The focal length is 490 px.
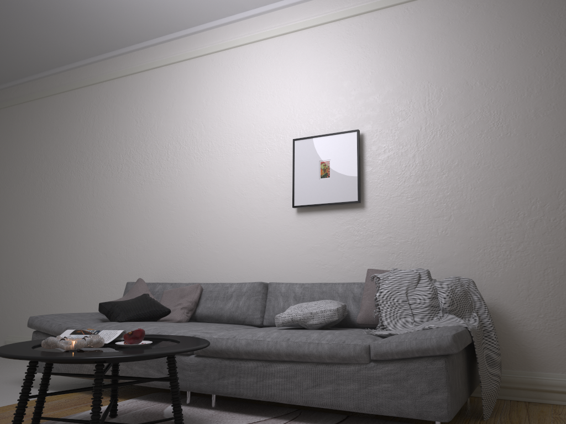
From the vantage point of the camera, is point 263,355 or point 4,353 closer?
point 4,353

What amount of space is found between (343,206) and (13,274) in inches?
160

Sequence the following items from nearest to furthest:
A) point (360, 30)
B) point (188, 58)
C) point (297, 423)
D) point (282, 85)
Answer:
point (297, 423) → point (360, 30) → point (282, 85) → point (188, 58)

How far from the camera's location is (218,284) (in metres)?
3.88

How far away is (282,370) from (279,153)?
207cm

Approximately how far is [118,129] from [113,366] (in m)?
3.14

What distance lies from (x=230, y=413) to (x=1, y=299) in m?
4.18

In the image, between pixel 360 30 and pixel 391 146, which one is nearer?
pixel 391 146

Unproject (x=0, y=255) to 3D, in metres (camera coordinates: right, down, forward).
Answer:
(-3.52, 0.50, 5.71)

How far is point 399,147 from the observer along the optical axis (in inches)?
145

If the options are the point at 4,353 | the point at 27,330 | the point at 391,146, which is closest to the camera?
the point at 4,353

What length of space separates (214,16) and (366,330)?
3307mm

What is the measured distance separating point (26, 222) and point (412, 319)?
467 centimetres

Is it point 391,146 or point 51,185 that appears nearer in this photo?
point 391,146

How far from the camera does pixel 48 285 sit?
207 inches

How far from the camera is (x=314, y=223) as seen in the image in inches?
154

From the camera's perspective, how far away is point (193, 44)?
478 cm

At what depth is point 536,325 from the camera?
3.11 meters

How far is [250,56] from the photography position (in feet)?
14.6

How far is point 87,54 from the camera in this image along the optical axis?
5.31 metres

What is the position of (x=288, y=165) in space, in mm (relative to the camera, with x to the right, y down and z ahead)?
(-120, -396, 4108)

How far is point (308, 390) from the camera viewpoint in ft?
8.26

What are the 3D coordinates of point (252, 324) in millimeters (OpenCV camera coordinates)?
(-370, 839, 3651)
